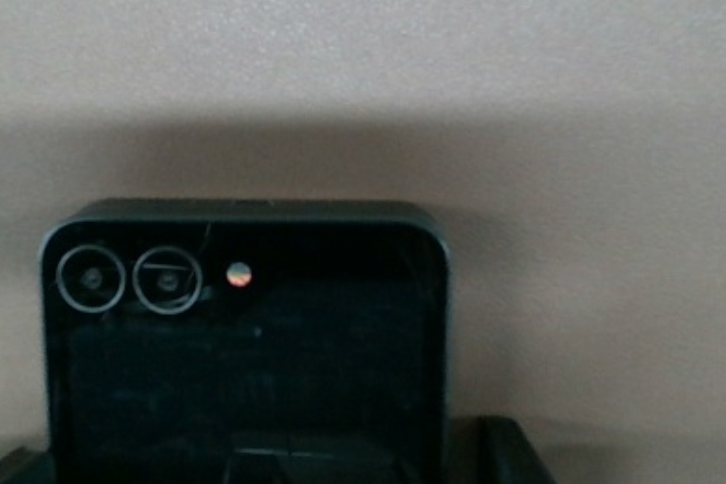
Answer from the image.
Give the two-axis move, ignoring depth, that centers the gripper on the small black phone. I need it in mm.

0 mm to the left, 22 mm up

